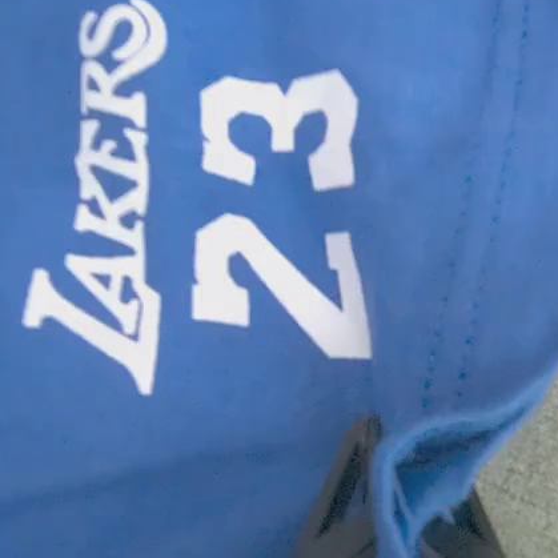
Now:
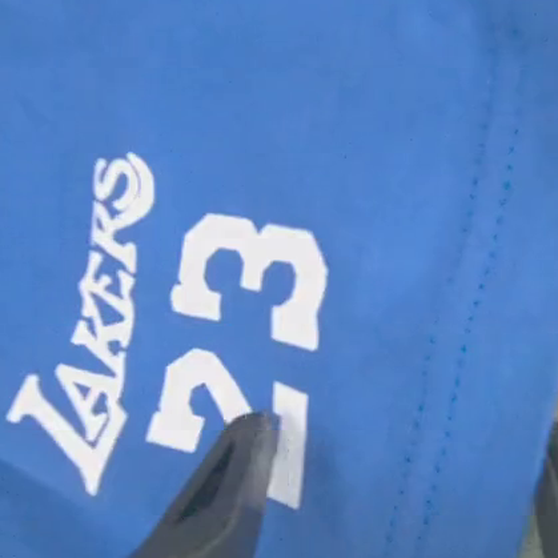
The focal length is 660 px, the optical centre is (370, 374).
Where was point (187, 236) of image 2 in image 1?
moved
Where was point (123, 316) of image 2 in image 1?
moved
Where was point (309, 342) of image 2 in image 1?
moved
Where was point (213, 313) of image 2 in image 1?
moved
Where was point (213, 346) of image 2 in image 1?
moved
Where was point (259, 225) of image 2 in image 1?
moved
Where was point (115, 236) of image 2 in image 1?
moved
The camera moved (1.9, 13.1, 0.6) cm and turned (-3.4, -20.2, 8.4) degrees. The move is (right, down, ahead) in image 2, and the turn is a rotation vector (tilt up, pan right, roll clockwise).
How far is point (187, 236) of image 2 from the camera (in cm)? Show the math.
Same point in image 1: it moved, so can't triangulate
Estimated depth ≈ 11.2 cm
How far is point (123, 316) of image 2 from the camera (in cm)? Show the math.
Same point in image 1: it moved, so can't triangulate
Estimated depth ≈ 11.7 cm
